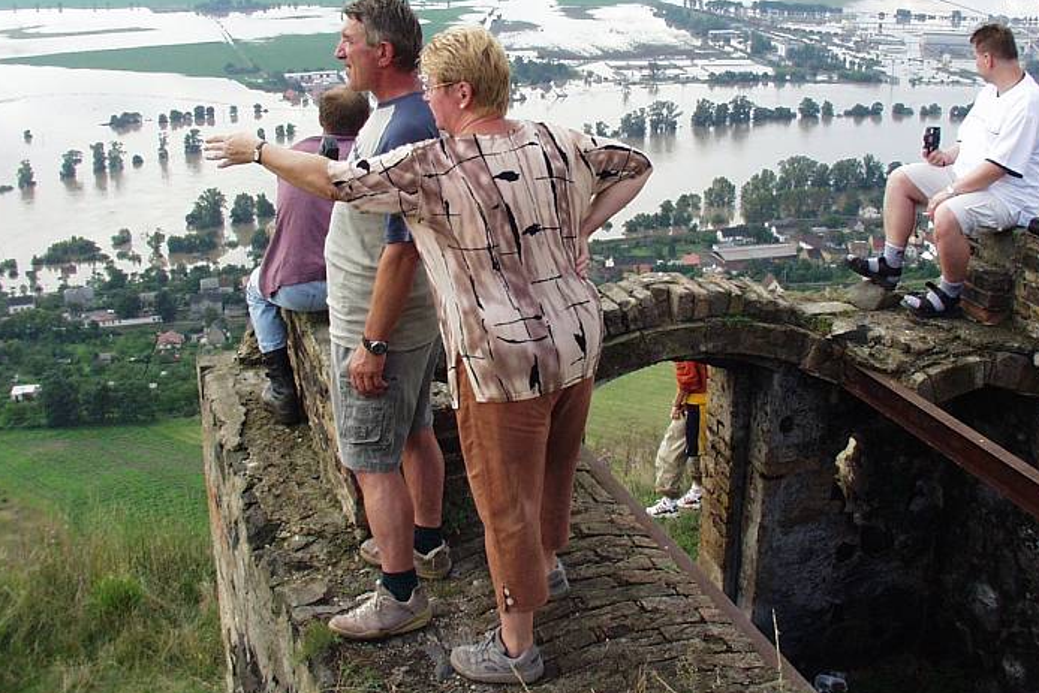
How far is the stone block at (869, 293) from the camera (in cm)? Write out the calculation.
Endpoints: (849, 288), (894, 303)
Actual size ≈ 29.3 cm
Size in the image = √((894 - 849)² + (303 - 288)²) = 47 px
Focal length ≈ 990 px
Depth = focal length · actual size / size in the image = 990 · 29.3 / 47 = 617.2 cm
